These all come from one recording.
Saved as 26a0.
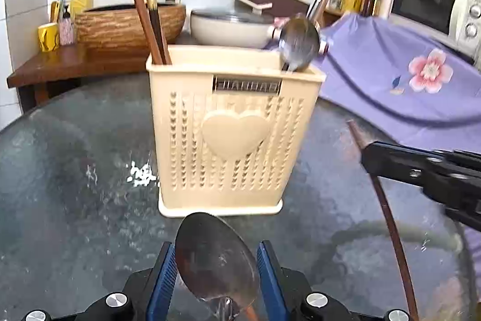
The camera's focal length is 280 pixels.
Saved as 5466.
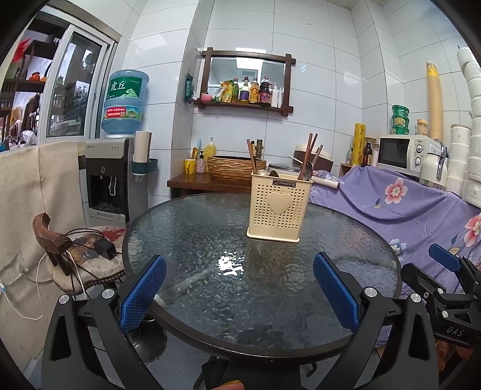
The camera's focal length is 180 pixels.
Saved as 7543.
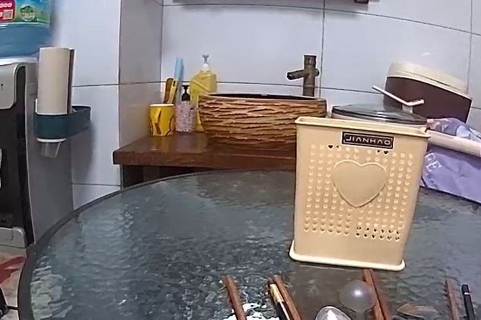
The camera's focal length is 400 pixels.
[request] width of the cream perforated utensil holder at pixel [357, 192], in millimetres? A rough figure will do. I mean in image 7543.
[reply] 132 mm
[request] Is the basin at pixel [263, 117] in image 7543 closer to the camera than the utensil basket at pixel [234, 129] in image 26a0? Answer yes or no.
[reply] no
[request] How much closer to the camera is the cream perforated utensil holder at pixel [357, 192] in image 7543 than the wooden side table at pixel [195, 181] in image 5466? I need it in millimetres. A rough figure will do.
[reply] 672 mm
